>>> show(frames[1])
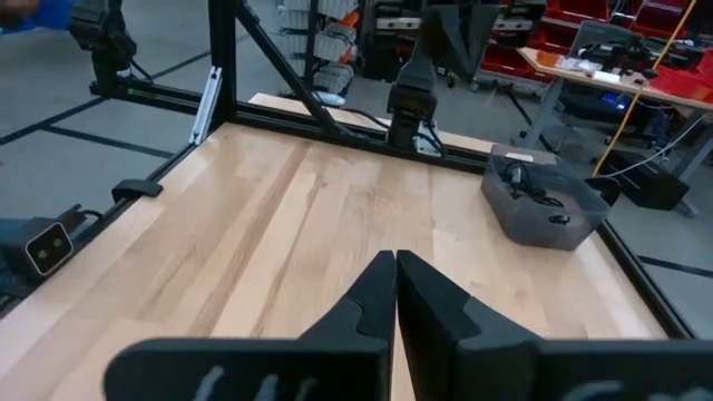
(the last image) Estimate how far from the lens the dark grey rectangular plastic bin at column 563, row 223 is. Looks like 0.524 meters.
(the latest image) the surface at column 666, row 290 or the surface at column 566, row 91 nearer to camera The surface at column 666, row 290 is in front.
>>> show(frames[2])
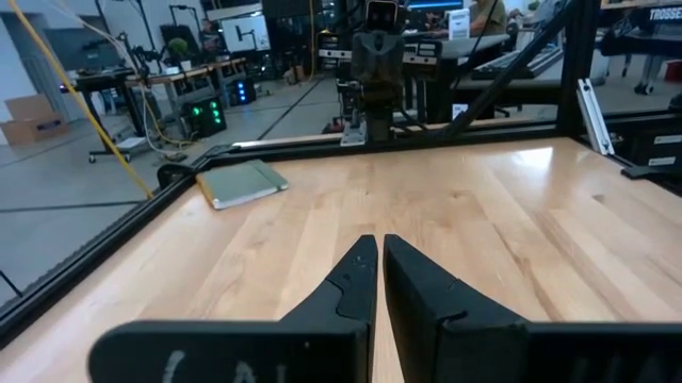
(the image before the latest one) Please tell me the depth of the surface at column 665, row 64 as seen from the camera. 2.312 meters from the camera.
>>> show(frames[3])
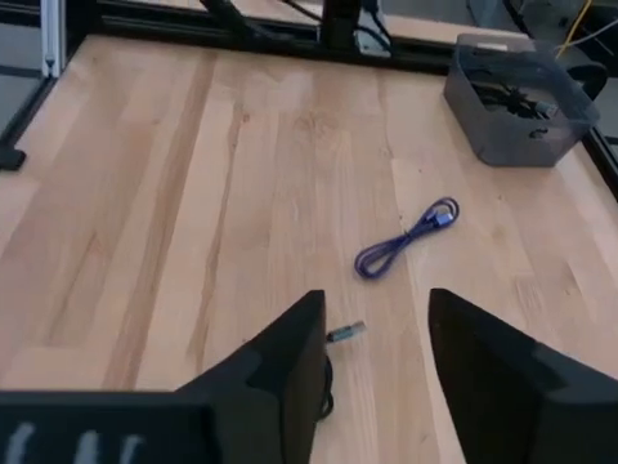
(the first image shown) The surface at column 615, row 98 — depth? The surface at column 615, row 98 sits about 2.875 meters away.
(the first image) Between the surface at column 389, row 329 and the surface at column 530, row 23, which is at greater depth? Farther: the surface at column 530, row 23
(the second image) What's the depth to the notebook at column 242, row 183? I'd estimate 0.612 meters.
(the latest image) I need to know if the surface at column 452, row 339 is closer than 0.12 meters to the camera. yes
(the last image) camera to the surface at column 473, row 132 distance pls It's about 0.530 meters away.
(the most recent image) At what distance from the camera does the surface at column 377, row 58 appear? Depth: 0.620 meters.
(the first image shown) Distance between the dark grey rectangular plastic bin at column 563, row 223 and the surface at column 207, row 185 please Best guess: 0.525 meters.
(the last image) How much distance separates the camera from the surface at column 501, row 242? It's 0.443 meters away.
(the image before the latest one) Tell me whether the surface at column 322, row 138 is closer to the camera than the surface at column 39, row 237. yes
